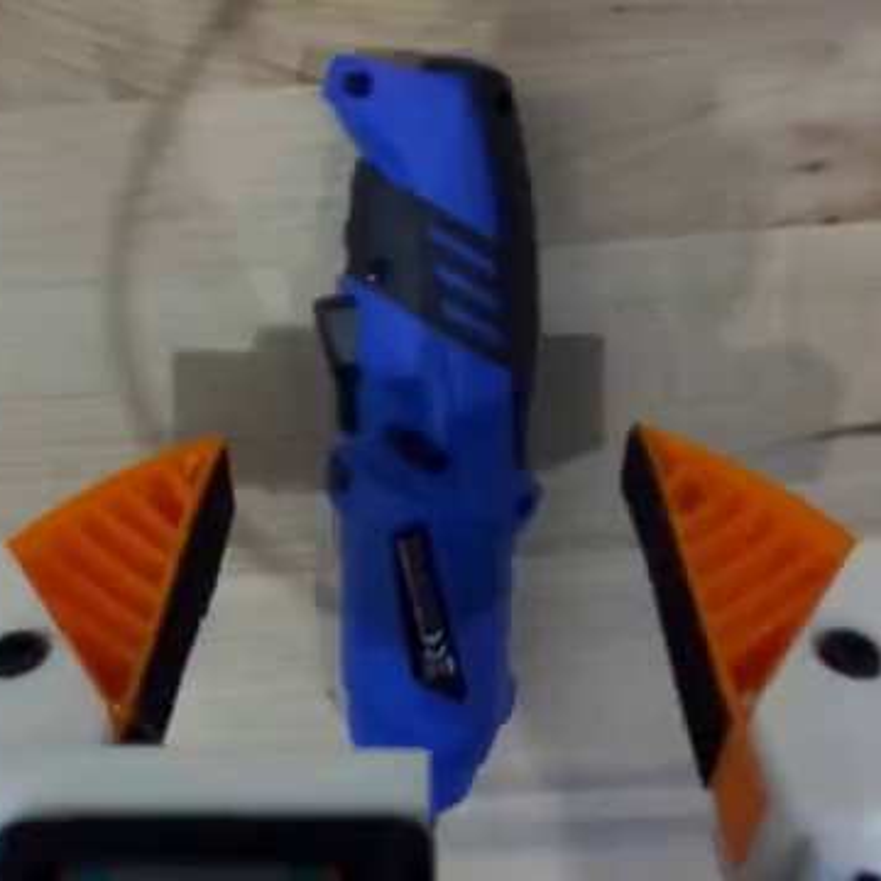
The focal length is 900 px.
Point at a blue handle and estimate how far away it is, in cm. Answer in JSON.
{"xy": [429, 321], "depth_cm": 20.9}
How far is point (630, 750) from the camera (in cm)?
29.2
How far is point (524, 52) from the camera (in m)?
0.227
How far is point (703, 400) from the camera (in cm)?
25.5
